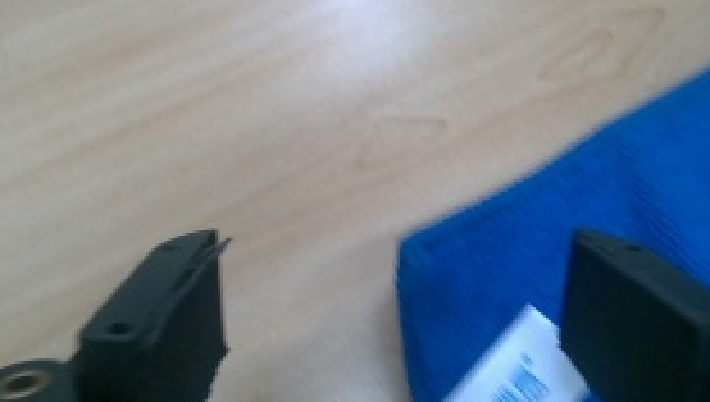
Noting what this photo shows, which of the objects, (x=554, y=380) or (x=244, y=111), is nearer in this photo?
(x=554, y=380)

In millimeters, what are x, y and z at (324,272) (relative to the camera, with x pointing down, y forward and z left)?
(18, 141, 8)

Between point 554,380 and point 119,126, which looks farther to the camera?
point 119,126

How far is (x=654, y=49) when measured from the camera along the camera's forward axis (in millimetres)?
193

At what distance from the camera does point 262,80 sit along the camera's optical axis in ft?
0.591

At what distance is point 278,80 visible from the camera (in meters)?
0.180

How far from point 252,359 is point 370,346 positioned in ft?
0.091

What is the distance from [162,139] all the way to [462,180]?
89mm

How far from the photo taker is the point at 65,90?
6.91 inches

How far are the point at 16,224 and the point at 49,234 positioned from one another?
11 mm

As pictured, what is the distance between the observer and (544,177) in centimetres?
15.8

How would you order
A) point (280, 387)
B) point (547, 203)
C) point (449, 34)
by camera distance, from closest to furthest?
point (280, 387) < point (547, 203) < point (449, 34)

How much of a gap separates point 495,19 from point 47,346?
17.3cm

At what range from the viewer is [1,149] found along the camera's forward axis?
0.161 meters

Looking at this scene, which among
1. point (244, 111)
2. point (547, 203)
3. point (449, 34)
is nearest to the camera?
point (547, 203)

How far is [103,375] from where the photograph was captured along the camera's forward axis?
65 mm

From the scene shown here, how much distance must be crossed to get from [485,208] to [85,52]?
0.140m

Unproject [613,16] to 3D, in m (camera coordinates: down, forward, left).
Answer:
(-0.065, 0.203, -0.091)

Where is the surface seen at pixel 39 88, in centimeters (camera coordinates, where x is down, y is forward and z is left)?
(-3.6, 17.6, 10.1)

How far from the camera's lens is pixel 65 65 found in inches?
7.20

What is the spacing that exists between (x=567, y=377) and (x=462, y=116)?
3.25 inches

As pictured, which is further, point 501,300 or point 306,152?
point 306,152

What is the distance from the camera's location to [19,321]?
5.12 inches
